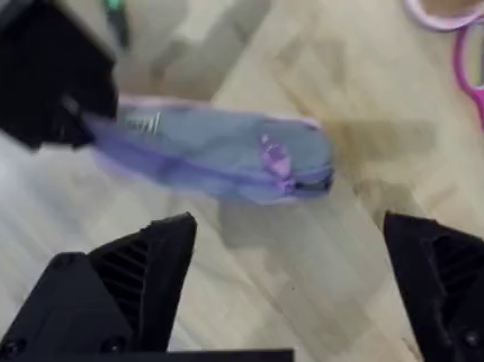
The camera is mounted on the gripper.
> Next: overall length of the bag.
A: 32.2 cm
B: 17.9 cm
B: 17.9 cm
